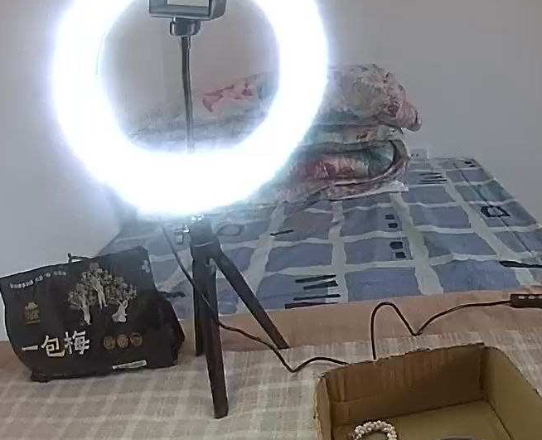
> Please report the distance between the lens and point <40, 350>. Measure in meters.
Roughly 0.623 m.
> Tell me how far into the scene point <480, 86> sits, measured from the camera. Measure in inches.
Roughly 62.2 in.
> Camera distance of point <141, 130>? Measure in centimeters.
Roughly 124.7 cm.
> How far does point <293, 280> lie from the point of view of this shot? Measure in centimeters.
Roughly 83.9 cm.
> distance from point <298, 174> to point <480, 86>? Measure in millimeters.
Roughly 764 mm.
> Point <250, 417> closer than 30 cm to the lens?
No.
